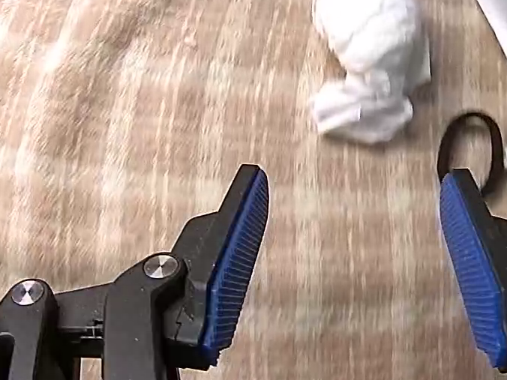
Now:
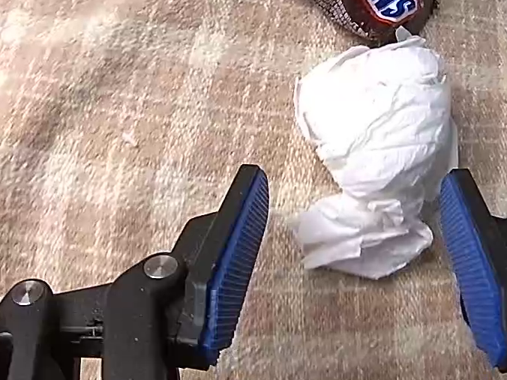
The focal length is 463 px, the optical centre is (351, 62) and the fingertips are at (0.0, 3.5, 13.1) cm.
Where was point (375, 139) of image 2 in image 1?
[369, 27]
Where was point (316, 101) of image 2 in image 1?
[327, 11]
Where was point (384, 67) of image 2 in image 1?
out of view
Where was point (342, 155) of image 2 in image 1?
[347, 41]
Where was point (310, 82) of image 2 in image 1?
out of view
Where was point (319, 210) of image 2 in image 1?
[329, 88]
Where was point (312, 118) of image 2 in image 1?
[325, 22]
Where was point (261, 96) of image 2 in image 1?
[287, 16]
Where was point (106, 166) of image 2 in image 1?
[171, 61]
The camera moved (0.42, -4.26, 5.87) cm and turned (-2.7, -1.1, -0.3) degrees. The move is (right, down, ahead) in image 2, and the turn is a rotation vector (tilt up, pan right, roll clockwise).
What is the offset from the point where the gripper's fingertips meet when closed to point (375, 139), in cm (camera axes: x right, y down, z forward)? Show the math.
Same point in image 1: (369, 27)
Lens distortion: small
Without the rotation = (369, 27) rotated by (2.7, 1.1, 0.3) degrees = (378, 5)
Parallax in y = 5 - 139 = -134 px
Pixels from centre = 5 - 62 = -57 px
Depth = (focal length × move down - pixels from centre × move ahead) / parallax = (463 × (-4.26) - (-57) × 5.87) / (-134) = (-1972.38 - (-334.59)) / (-134) = -1637.79 / (-134) = 12.2 cm
Right of the camera = (x - centre x) × depth / focal length = (375 - 351) × 12.2 / 463 = 0.6 cm
Down from the camera = (y - centre y) × depth / focal length = (139 - 62) × 12.2 / 463 = 2.0 cm
From the fingertips = (right, down, depth) - fingertips = (0.6, 2.0, 12.2) - (0.0, 3.5, 13.1) = (0.6, -1.5, -0.9) cm
If I closed now, would that point be between the fingertips? maybe
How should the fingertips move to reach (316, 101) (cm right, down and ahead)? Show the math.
Same point in image 1: (327, 11)
Lens distortion: small
Without the rotation = (327, 11) rotated by (2.7, 1.1, 0.3) degrees = (336, -11)
Parallax in y = -11 - 101 = -112 px
Pixels from centre = -11 - 62 = -73 px
Depth = (focal length × move down - pixels from centre × move ahead) / parallax = (463 × (-4.26) - (-73) × 5.87) / (-112) = (-1972.38 - (-428.51)) / (-112) = -1543.87 / (-112) = 13.8 cm
Right of the camera = (x - centre x) × depth / focal length = (316 - 351) × 13.8 / 463 = -1.0 cm
Down from the camera = (y - centre y) × depth / focal length = (101 - 62) × 13.8 / 463 = 1.2 cm
From the fingertips = (right, down, depth) - fingertips = (-1.0, 1.2, 13.8) - (0.0, 3.5, 13.1) = (-1.0, -2.3, 0.7) cm
If I closed now, would that point be between the fingertips? no
